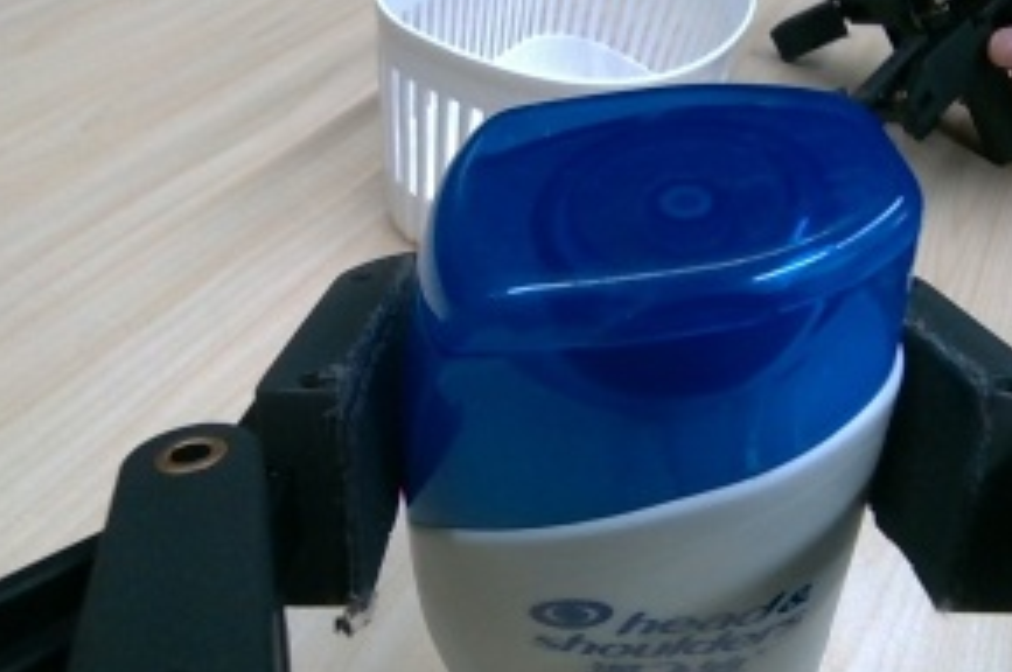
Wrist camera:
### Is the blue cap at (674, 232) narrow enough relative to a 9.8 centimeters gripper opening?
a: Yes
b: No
a

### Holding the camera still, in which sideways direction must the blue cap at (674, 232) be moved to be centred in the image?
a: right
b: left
b

